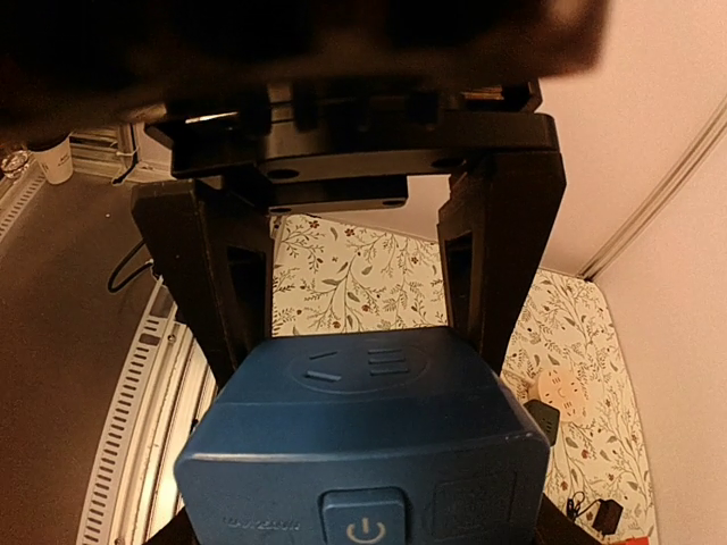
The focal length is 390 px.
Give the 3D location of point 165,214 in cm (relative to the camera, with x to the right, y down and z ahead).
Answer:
(-4.6, -1.3, 8.1)

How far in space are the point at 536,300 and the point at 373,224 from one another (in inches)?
13.80

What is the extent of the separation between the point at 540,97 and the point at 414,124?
33mm

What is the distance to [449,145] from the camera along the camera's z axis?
7.7 centimetres

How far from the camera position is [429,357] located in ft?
0.28

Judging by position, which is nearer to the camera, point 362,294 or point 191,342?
point 191,342

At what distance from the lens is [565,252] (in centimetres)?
79.3

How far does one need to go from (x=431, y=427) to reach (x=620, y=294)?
858 millimetres

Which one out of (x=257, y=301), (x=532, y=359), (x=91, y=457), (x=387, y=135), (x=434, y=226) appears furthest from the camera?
(x=434, y=226)

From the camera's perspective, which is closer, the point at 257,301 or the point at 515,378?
the point at 257,301

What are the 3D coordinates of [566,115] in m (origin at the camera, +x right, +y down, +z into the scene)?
(0.329, -0.254, 0.541)

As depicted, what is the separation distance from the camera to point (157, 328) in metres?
0.47

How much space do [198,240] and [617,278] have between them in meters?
0.89

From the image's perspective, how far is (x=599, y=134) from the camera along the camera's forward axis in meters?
0.56

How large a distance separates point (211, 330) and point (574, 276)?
3.039 feet

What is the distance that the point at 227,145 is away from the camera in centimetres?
8.2

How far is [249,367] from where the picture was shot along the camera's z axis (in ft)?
0.28

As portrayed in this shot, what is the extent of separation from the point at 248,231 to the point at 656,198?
32.48 inches

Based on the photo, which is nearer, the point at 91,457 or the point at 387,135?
the point at 387,135

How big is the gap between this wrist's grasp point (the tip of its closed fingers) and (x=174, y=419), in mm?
414

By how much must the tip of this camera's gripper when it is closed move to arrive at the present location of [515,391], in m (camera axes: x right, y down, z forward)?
(0.235, 0.138, 0.467)

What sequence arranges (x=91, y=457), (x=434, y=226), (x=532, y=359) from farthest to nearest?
1. (x=434, y=226)
2. (x=532, y=359)
3. (x=91, y=457)

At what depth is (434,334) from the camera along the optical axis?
9.9 cm

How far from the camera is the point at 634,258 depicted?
27.29 inches

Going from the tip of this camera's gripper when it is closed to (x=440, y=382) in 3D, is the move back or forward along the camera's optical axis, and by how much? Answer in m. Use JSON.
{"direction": "back", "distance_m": 0.022}

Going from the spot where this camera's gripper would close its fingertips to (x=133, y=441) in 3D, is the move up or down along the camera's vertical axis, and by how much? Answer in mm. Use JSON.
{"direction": "down", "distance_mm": 152}

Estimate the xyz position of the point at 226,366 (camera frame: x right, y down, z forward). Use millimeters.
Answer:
(-37, 26, 97)
